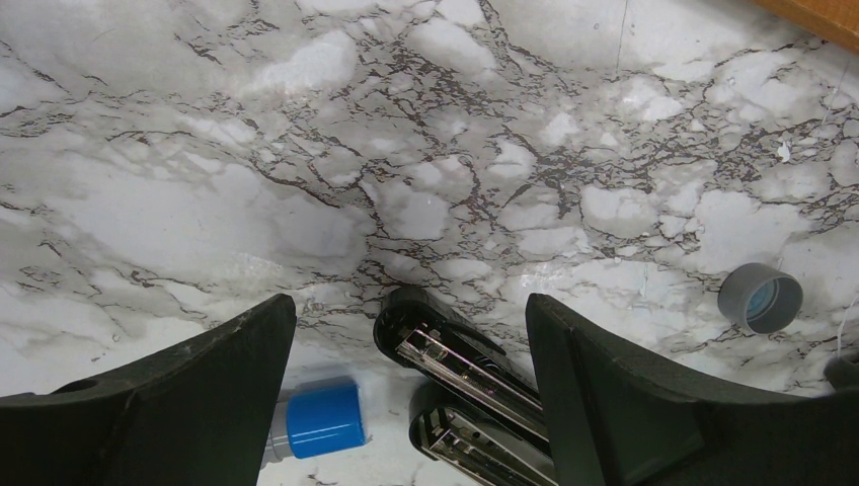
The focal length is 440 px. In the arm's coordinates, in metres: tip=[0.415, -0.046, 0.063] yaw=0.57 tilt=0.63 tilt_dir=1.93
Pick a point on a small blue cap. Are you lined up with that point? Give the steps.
Small blue cap: at (323, 410)
Where the gripper would land if lowered vertically: (400, 263)
Offset right in the picture ~ -0.036 m
Offset up in the picture ~ -0.060 m
Picture right, in the arm's axes = (cos(yaw), sin(yaw)) = (cos(0.57), sin(0.57)) = (0.842, 0.540)
Picture up, in the arm's axes = (-sin(yaw), cos(yaw)) = (-0.540, 0.842)
Move = offset right * picture right + offset up * picture up = -0.036 * (0.842, 0.540) + (-0.060) * (-0.540, 0.842) = (0.002, -0.070) m
New position = tip + move = (0.415, -0.046) + (0.002, -0.070) = (0.417, -0.116) m
Length of the move = sqrt(0.002**2 + (-0.070)**2) = 0.070 m
Lined up (within 0.02 m)? 0.070 >= 0.02, so no
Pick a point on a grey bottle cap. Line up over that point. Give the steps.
Grey bottle cap: at (762, 293)
Where the gripper would land if lowered vertically: (400, 263)
Offset right in the picture ~ 0.185 m
Offset up in the picture ~ -0.023 m
Picture right, in the arm's axes = (cos(yaw), sin(yaw)) = (cos(0.57), sin(0.57)) = (0.842, 0.540)
Picture up, in the arm's axes = (-sin(yaw), cos(yaw)) = (-0.540, 0.842)
Move = offset right * picture right + offset up * picture up = 0.185 * (0.842, 0.540) + (-0.023) * (-0.540, 0.842) = (0.168, 0.081) m
New position = tip + move = (0.415, -0.046) + (0.168, 0.081) = (0.583, 0.035) m
Length of the move = sqrt(0.168**2 + 0.081**2) = 0.187 m
Lined up already (within 0.02 m)? 0.187 >= 0.02, so no
